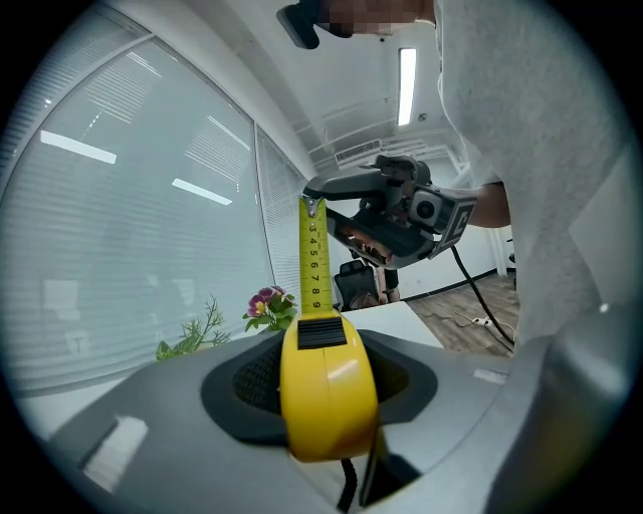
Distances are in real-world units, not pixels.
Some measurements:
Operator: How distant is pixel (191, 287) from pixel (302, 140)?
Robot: Around 300.9 centimetres.
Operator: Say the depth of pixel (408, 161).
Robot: Around 13.8 centimetres.
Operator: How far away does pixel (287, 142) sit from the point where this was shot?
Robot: Around 171.3 centimetres.
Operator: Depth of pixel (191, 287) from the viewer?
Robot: Around 40.8 centimetres.
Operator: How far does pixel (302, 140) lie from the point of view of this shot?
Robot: Around 239.0 centimetres.
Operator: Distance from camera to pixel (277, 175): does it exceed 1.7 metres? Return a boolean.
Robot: False
